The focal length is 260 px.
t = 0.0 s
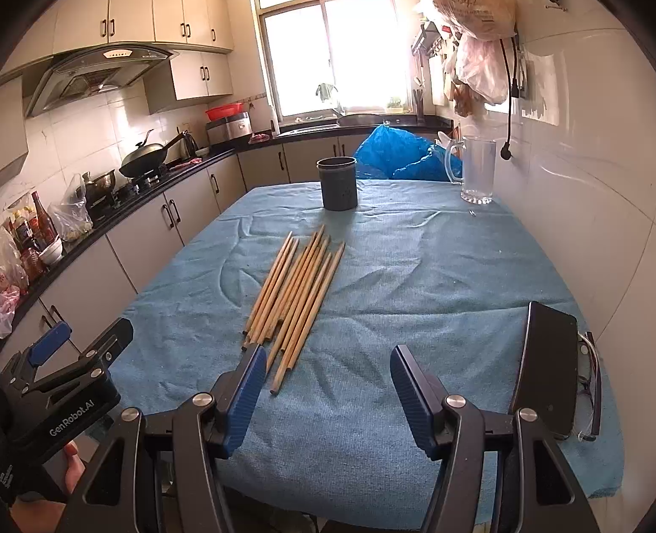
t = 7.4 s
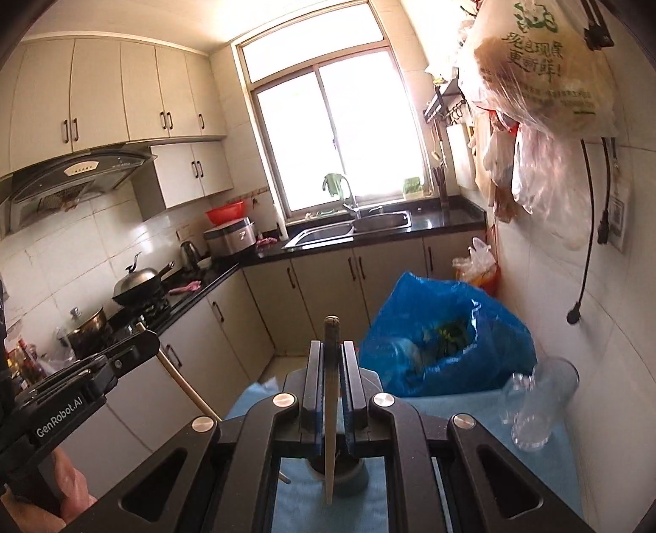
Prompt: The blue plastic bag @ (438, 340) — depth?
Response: It's 27.4 in away.

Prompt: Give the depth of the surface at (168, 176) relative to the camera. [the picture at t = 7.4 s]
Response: The depth is 52.2 in.

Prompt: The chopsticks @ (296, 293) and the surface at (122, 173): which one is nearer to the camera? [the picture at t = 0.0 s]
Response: The chopsticks @ (296, 293) is in front.

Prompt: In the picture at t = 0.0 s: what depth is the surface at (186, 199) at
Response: Around 47.7 in.

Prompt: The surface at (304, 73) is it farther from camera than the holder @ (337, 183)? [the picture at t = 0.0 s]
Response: yep

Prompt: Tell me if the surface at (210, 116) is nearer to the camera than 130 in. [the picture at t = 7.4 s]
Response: yep

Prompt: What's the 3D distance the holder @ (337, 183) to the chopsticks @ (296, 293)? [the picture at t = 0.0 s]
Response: Straight line: 10.7 in.

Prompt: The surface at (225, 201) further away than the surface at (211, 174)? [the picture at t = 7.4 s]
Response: yep

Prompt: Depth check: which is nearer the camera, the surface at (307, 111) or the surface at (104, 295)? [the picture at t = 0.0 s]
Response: The surface at (104, 295) is closest.

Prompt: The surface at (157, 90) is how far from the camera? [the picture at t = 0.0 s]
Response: The camera is 47.1 in from the surface at (157, 90).

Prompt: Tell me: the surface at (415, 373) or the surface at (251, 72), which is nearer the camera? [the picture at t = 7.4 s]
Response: The surface at (415, 373), I think.

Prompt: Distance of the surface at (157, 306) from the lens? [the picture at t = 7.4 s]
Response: Roughly 44.7 in from the viewpoint.

